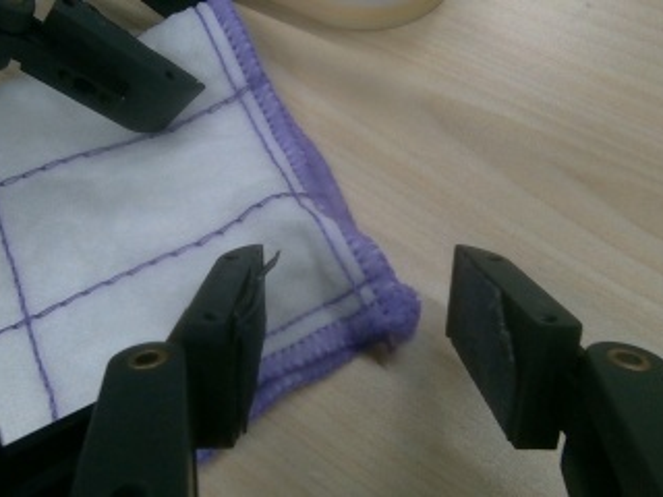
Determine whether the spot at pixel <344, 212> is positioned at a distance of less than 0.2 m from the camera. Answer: Yes
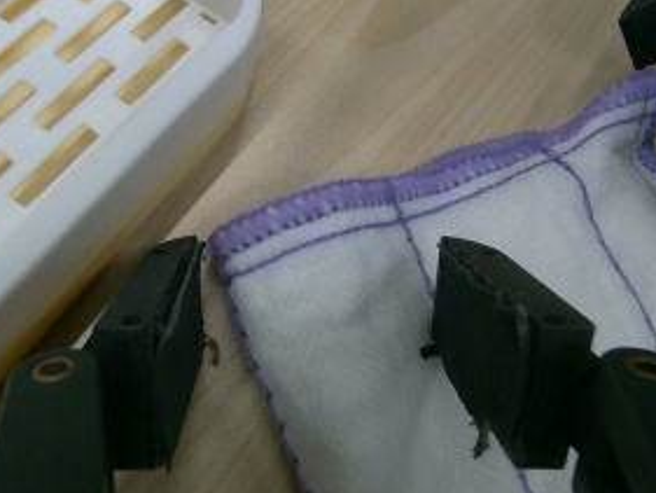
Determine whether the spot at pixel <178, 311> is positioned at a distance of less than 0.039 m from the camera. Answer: No
